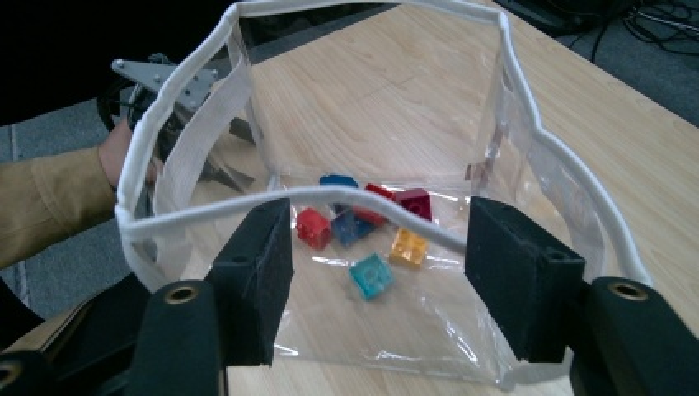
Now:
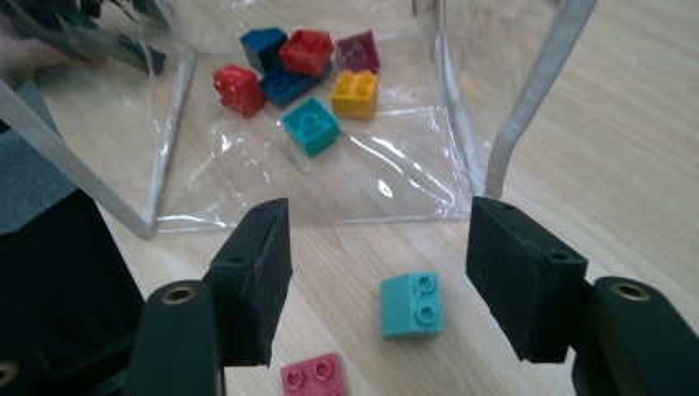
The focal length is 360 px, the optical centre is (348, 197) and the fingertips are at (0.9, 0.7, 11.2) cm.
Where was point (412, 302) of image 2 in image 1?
out of view
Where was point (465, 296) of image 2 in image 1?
out of view
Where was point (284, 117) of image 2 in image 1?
[350, 268]
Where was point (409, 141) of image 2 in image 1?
[450, 298]
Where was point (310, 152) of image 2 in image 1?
[367, 296]
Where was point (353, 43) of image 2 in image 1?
[412, 201]
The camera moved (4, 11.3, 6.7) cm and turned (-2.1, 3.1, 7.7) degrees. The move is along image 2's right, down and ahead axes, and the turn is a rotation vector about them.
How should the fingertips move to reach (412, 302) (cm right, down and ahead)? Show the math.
In image 1: out of view, so can't triangulate
Depth by eye ≈ 18.9 cm
Right of the camera = (x - centre x) * depth / focal length = (412 - 348) * 18.9 / 360 = 3.4 cm
Down from the camera = (y - centre y) * depth / focal length = (302 - 197) * 18.9 / 360 = 5.5 cm
From the fingertips = (right, down, depth) - fingertips = (3.4, 5.5, 18.9) - (0.9, 0.7, 11.2) = (2.5, 4.8, 7.7) cm
Between the fingers? no
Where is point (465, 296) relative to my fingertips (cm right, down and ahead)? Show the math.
In image 1: out of view, so can't triangulate
Depth by eye ≈ 21.7 cm
Right of the camera = (x - centre x) * depth / focal length = (465 - 348) * 21.7 / 360 = 7.1 cm
Down from the camera = (y - centre y) * depth / focal length = (296 - 197) * 21.7 / 360 = 6.0 cm
From the fingertips = (right, down, depth) - fingertips = (7.1, 6.0, 21.7) - (0.9, 0.7, 11.2) = (6.2, 5.3, 10.5) cm
Between the fingers? no
